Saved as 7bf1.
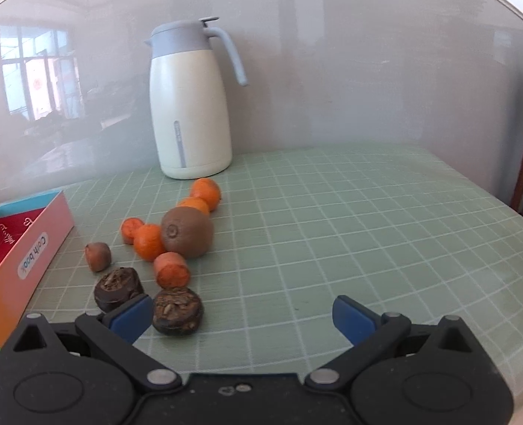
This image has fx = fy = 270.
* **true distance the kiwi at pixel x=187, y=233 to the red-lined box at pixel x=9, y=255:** 0.190 m
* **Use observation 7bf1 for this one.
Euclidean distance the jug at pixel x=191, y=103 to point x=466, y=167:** 0.765 m
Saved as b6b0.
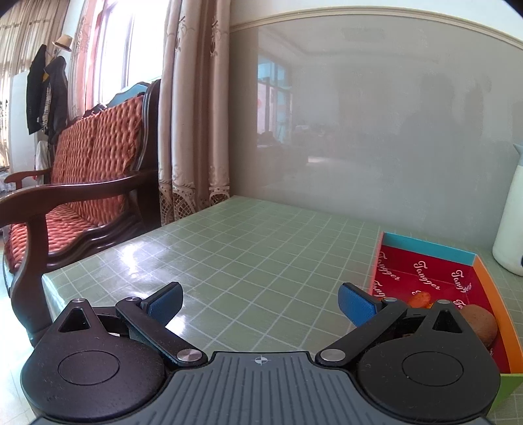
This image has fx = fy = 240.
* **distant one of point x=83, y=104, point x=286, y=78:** point x=83, y=104
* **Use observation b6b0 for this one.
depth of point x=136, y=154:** 0.711 m
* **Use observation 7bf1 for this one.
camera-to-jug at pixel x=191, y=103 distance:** 0.388 m
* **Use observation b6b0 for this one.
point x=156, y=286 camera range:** 0.280 m
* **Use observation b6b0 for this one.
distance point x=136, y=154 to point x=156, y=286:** 0.602 m
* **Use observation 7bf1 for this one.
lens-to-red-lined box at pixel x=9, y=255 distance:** 0.184 m
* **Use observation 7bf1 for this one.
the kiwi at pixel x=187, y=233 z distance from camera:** 0.232 m
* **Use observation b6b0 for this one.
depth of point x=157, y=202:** 0.730 m
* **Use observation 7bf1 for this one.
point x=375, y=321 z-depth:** 0.090 m
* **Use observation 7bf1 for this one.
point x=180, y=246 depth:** 0.231 m
